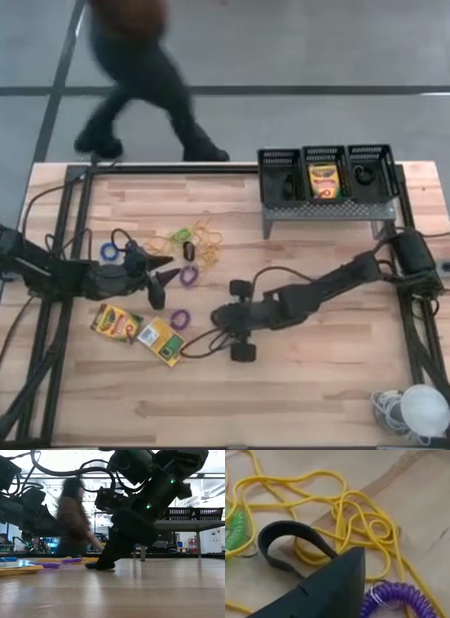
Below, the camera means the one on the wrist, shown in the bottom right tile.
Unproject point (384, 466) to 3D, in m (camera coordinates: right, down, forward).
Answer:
(0.044, -0.063, 0.290)

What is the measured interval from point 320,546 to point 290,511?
47mm

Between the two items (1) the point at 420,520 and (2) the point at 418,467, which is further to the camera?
(2) the point at 418,467

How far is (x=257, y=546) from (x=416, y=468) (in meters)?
0.168

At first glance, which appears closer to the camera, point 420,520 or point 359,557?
point 359,557

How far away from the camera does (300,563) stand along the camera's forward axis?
0.201 m

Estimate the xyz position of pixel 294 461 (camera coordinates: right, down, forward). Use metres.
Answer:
(-0.035, -0.061, 0.273)

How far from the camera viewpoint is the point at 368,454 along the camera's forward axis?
30.1cm

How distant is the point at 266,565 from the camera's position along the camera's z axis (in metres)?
0.197

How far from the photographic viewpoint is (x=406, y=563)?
0.210 metres

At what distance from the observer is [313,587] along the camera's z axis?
77 millimetres

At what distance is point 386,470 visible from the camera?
28.6cm

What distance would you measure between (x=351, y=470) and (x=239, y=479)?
0.090m

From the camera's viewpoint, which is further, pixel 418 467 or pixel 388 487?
pixel 418 467

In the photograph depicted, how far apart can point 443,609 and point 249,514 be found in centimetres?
13.5

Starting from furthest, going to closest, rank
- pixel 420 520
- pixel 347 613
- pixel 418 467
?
pixel 418 467
pixel 420 520
pixel 347 613

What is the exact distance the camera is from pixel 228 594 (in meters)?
0.181

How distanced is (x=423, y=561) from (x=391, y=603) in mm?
46

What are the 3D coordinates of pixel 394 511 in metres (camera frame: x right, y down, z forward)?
(0.044, -0.017, 0.247)

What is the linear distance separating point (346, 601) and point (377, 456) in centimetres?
24.1

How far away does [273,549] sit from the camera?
20.4cm

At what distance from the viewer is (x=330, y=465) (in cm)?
27.7

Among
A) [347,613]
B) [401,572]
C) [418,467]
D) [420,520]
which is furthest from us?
[418,467]
